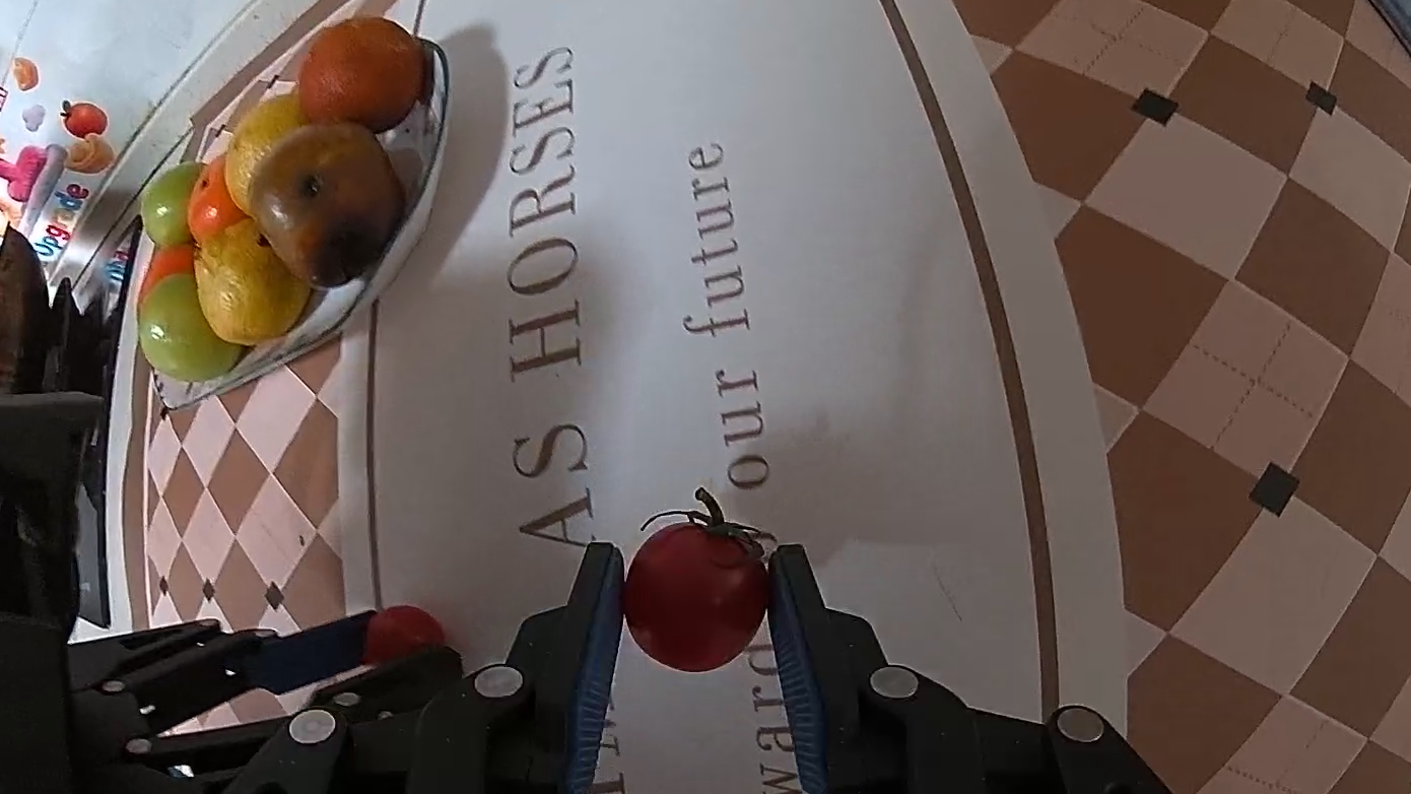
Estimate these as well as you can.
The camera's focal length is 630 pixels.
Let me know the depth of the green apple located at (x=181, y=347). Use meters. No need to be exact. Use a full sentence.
Relative to the camera, the green apple located at (x=181, y=347) sits at a depth of 0.22 m.
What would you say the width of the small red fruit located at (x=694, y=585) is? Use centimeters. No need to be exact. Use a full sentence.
For the small red fruit located at (x=694, y=585), the width is 3 cm.
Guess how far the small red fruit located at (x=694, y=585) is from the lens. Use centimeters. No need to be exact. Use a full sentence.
The camera is separated from the small red fruit located at (x=694, y=585) by 11 cm.
